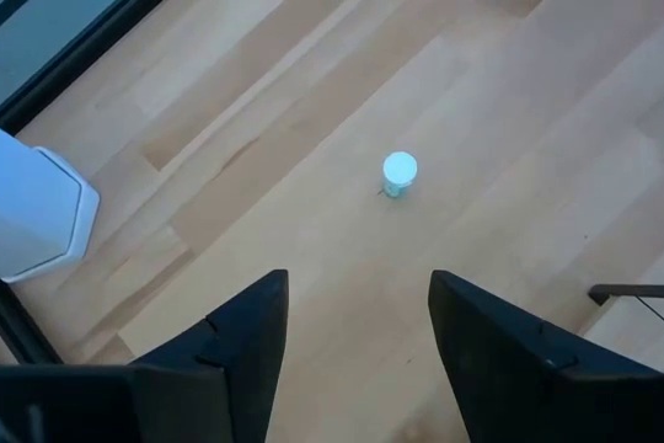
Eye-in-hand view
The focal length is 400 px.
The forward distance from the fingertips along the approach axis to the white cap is 21.6 cm.
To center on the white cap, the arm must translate right.
